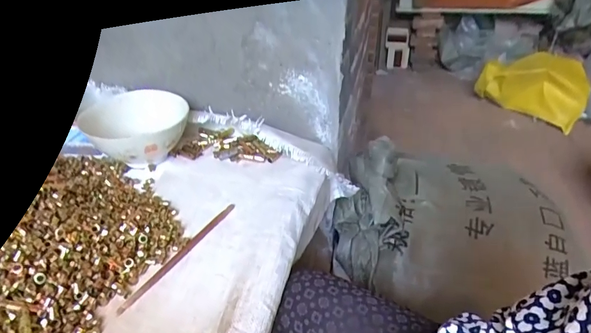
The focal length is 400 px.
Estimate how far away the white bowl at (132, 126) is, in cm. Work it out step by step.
Endpoints: (76, 124), (186, 124)
Physical span ~ 16.2 cm
Apparent span = 186 - 76 = 110 px
Distance = focal length * physical span / apparent span = 400 * 16.2 / 110 = 58.9 cm
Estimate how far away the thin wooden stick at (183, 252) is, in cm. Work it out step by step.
Endpoints: (116, 314), (234, 204)
Physical span ~ 18.0 cm
Apparent span = sqrt((234 - 116)**2 + (314 - 204)**2) = 161 px
Distance = focal length * physical span / apparent span = 400 * 18.0 / 161 = 44.7 cm
